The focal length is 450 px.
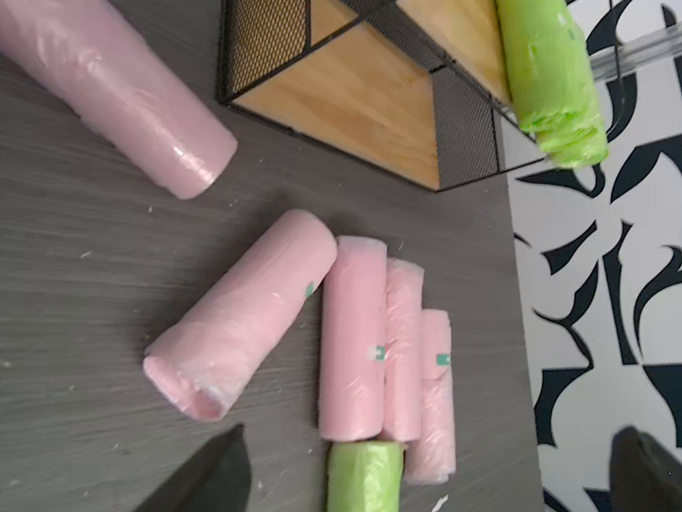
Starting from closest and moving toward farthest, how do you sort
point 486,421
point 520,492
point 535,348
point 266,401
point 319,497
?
point 266,401
point 319,497
point 486,421
point 520,492
point 535,348

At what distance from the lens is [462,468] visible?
0.53 m

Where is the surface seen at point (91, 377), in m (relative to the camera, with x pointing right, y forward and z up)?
(-0.125, 0.268, -0.057)

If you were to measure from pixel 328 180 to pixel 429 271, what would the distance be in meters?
0.18

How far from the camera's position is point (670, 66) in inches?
25.59

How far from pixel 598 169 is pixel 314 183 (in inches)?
22.49

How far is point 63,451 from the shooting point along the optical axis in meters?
0.26

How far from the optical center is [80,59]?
0.24 meters

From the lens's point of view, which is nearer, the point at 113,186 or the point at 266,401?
the point at 113,186

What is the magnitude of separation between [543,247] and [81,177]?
0.71m

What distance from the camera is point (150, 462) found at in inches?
11.23

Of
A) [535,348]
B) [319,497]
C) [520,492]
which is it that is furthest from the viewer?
[535,348]

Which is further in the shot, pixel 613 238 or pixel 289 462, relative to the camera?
pixel 613 238

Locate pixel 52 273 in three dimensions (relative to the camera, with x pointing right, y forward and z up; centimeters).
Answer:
(-14.2, 26.0, -0.6)

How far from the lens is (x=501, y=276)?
69.5 centimetres

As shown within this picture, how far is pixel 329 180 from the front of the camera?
424 millimetres

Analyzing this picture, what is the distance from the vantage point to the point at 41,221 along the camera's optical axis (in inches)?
10.17

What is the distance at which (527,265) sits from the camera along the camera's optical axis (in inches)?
30.90

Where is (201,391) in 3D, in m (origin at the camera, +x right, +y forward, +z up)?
(-0.071, 0.264, -0.065)

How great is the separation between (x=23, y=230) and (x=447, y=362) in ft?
1.13

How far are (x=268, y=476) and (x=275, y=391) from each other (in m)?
0.05

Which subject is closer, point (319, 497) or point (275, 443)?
point (275, 443)

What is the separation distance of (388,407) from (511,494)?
0.35 meters
